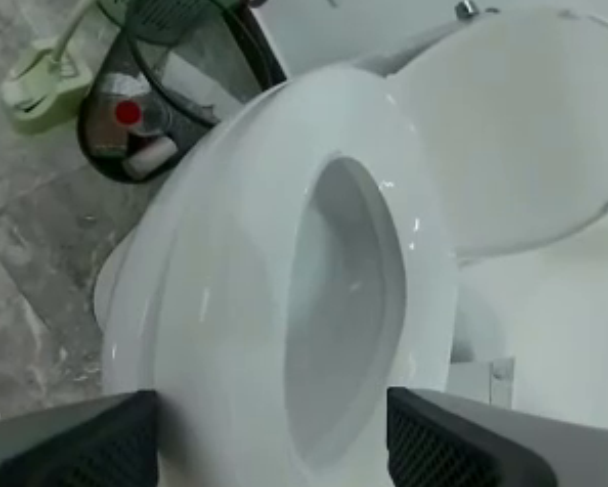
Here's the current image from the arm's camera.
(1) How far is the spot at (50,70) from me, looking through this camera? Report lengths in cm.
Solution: 32.6 cm.
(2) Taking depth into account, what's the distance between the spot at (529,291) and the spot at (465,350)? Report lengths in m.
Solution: 0.358 m.
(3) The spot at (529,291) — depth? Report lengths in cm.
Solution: 87.5 cm.
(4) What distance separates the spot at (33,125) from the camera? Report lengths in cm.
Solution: 35.9 cm.
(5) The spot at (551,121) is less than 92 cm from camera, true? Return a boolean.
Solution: True
